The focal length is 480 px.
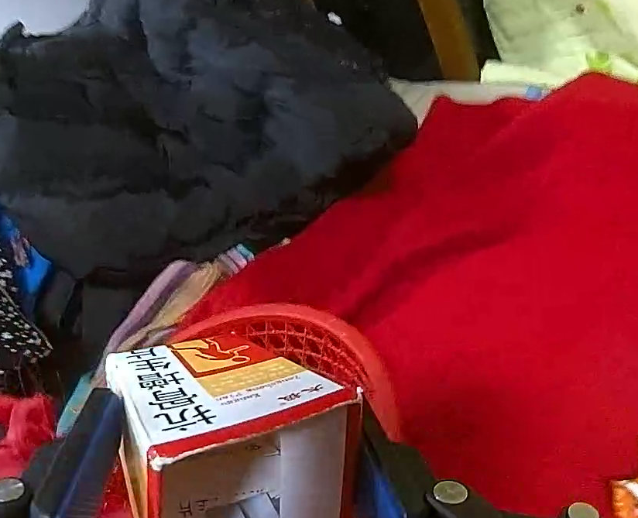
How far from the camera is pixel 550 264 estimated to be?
0.47 metres

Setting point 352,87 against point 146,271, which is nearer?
point 146,271

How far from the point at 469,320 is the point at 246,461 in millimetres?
391

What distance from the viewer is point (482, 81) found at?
32.76 inches

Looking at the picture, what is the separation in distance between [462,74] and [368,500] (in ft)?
3.17

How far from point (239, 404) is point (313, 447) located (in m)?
0.02

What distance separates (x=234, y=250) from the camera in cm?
53.9

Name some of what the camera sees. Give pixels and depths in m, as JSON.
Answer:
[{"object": "basket", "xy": [337, 337], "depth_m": 0.287}, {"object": "small carton", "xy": [237, 469], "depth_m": 0.090}]

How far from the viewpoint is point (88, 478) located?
0.270ft

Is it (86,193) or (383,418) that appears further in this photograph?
(86,193)

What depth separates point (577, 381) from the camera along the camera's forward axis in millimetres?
346

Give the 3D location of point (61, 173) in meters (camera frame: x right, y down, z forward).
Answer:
(-0.288, -0.100, 0.480)

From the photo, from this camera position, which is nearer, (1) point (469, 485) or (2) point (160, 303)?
(1) point (469, 485)

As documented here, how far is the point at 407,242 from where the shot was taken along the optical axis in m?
0.54

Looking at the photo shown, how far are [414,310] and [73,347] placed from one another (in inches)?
15.10

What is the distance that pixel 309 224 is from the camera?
23.65 inches

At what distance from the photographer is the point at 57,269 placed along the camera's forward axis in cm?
49.6

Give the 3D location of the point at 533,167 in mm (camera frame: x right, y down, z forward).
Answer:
(277, -114, 559)
